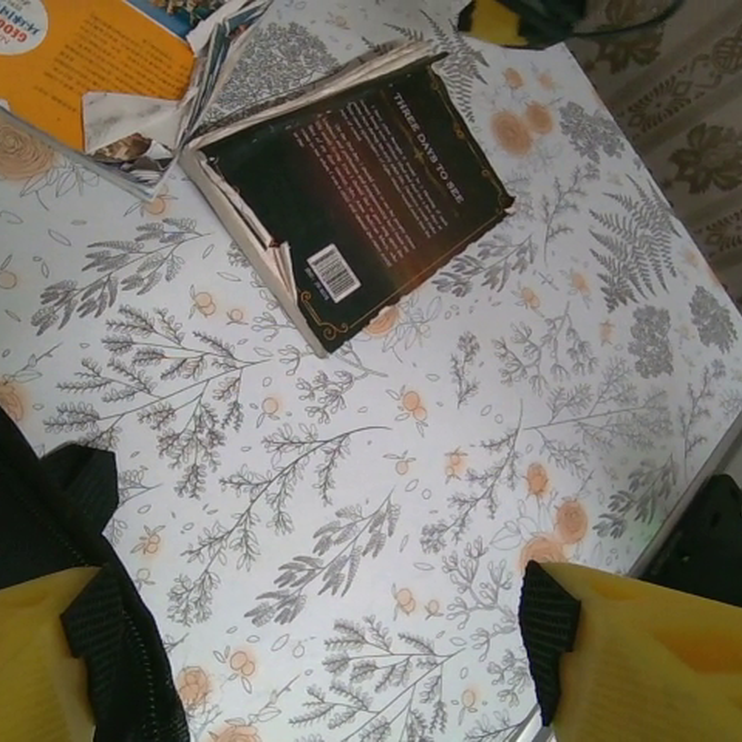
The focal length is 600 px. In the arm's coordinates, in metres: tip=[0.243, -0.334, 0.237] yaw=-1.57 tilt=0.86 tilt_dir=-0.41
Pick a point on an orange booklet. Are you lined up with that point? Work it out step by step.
Orange booklet: at (34, 54)
Where the gripper would land if it went straight down: (122, 578)
Offset right in the picture ≈ -0.072 m
Offset up in the picture ≈ 0.265 m
Picture right, in the arm's axes = (cos(yaw), sin(yaw)) = (cos(-1.57), sin(-1.57)) = (0.001, -1.000)
Picture up, in the arm's axes = (-sin(yaw), cos(yaw)) = (1.000, 0.001)
Move = offset right × picture right + offset up × picture up = -0.072 × (0.001, -1.000) + 0.265 × (1.000, 0.001) = (0.265, 0.072) m
New position = tip + move = (0.243, -0.334) + (0.265, 0.072) = (0.508, -0.262) m
Length of the move = √(0.265² + 0.072²) = 0.275 m
Lined up (within 0.02 m)? 0.275 ≥ 0.02, so no
